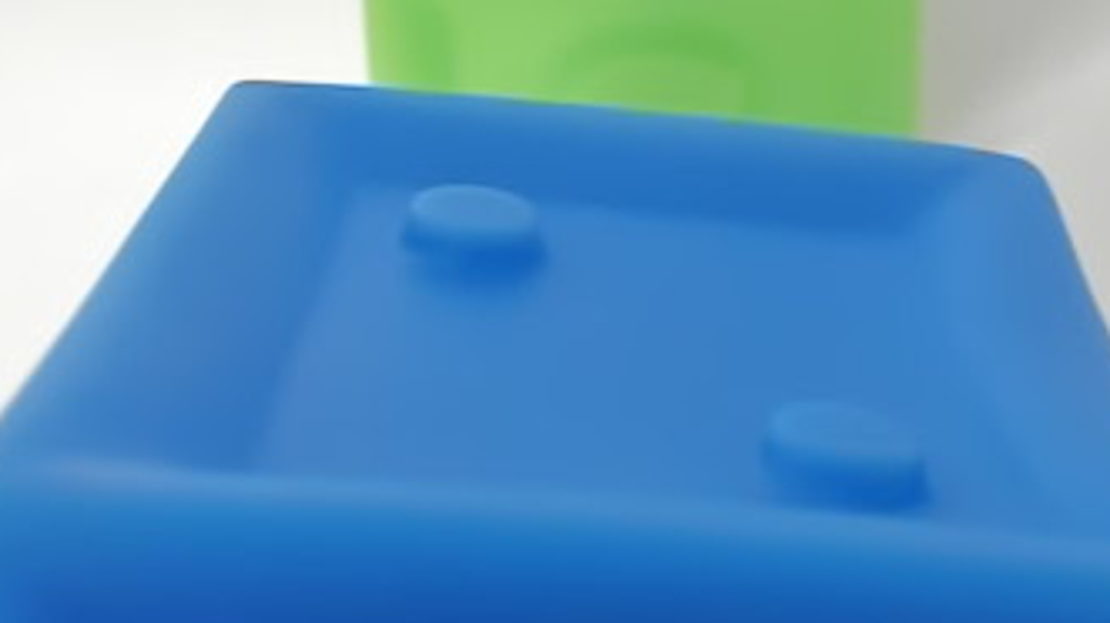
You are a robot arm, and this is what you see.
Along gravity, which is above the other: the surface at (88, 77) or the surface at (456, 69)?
surface at (456, 69)
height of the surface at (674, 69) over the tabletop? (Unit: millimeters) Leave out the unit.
50
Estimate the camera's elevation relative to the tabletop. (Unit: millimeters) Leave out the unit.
210
